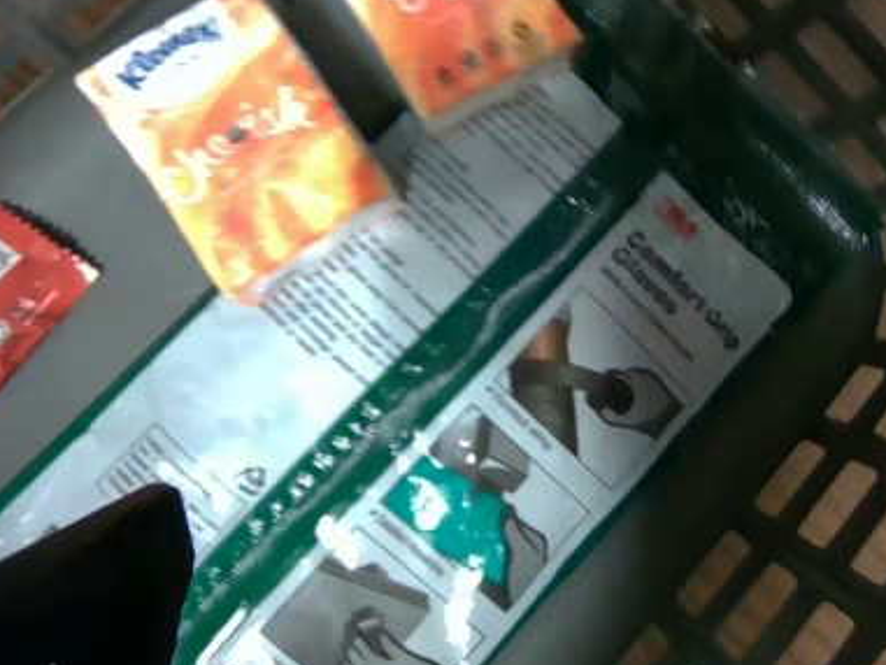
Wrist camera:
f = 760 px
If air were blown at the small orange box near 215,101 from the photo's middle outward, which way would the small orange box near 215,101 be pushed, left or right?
left
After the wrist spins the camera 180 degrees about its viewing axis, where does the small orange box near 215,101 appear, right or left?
right
